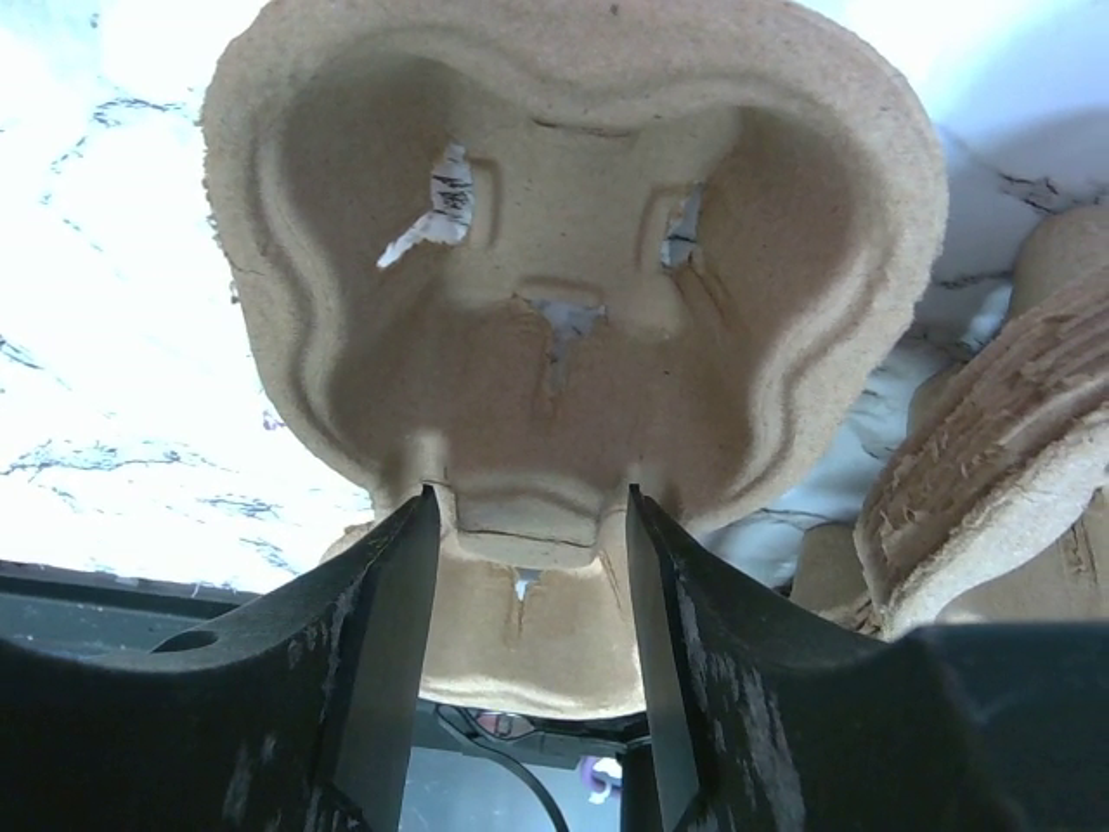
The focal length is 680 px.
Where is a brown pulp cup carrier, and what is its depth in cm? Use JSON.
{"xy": [418, 371], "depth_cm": 14.7}
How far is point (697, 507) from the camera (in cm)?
13.9
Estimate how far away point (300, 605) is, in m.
0.087
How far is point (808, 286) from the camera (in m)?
0.105
